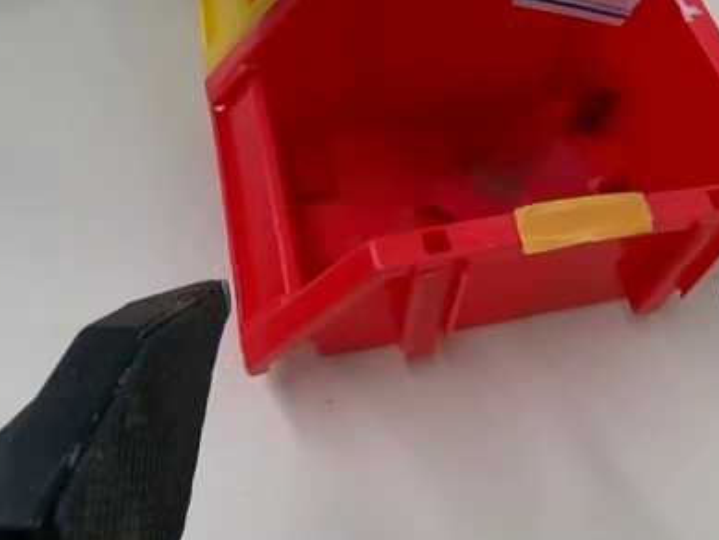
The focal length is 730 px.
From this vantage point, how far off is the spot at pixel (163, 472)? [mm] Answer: Around 80 millimeters
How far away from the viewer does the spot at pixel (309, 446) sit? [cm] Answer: Around 23.8 centimeters
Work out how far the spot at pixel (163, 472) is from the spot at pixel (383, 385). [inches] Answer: Around 6.8 inches
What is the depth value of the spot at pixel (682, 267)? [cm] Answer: Around 22.7 centimeters
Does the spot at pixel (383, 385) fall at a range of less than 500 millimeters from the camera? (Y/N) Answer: Y
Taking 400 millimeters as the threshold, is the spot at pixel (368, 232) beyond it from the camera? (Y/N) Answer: N
